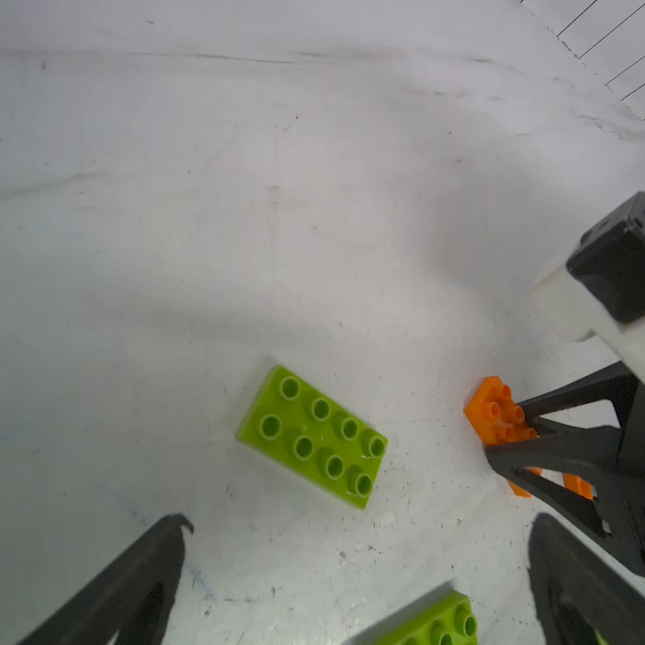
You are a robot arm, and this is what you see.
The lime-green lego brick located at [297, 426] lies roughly 5.7 cm from the fingertips.
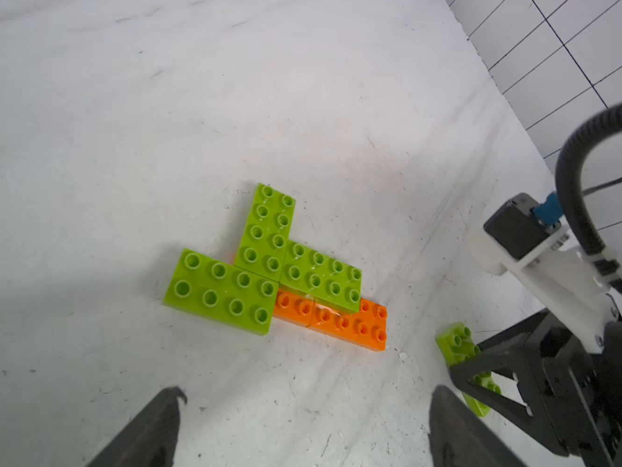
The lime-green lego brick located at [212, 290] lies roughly 9.5 cm from the fingertips.
